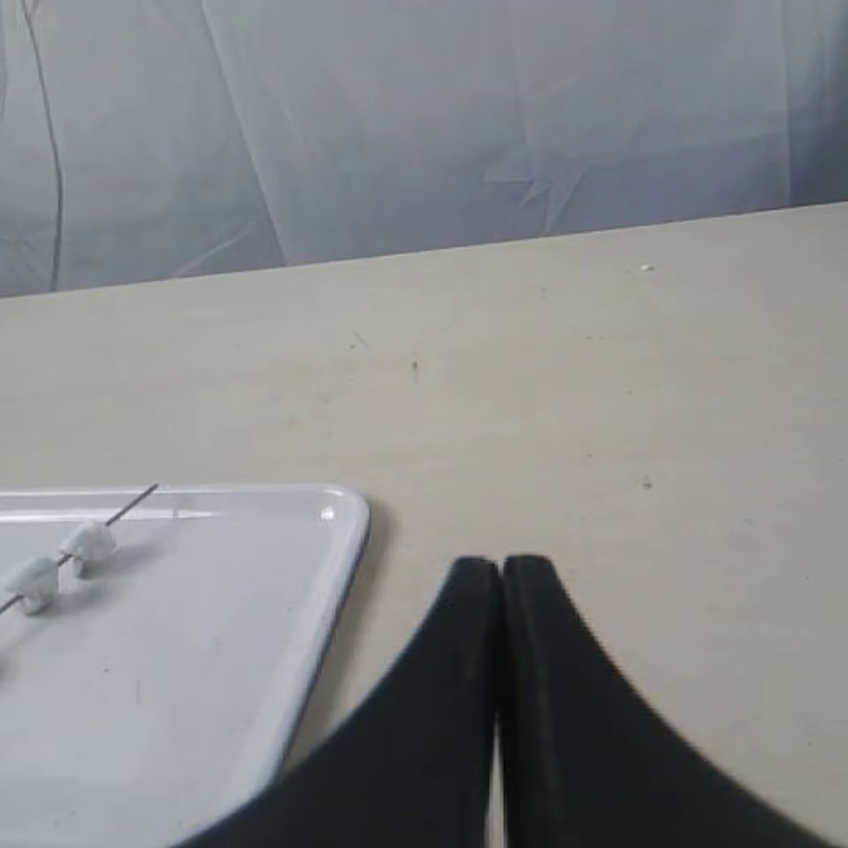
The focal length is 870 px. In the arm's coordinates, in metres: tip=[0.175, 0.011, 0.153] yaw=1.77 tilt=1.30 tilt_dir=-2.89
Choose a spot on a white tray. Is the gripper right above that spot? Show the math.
White tray: pixel (126, 714)
Spot straight below the gripper: below the image
Error right in the image: about -0.173 m
Error up in the image: about 0.121 m
Image right, in the arm's axes = (cos(yaw), sin(yaw)) = (cos(1.77), sin(1.77)) = (-0.198, 0.980)
Image up, in the arm's axes = (-sin(yaw), cos(yaw)) = (-0.980, -0.198)
Move = error right * image right + error up * image up = -0.173 * (-0.198, 0.980) + 0.121 * (-0.980, -0.198) = (-0.084, -0.193) m
Target = tip + move = (0.175, 0.011) + (-0.084, -0.193) = (0.091, -0.182) m
Distance to move = sqrt((-0.084)^2 + (-0.193)^2) = 0.210 m
Lined up (within 0.02 m)? 0.210 >= 0.02, so no
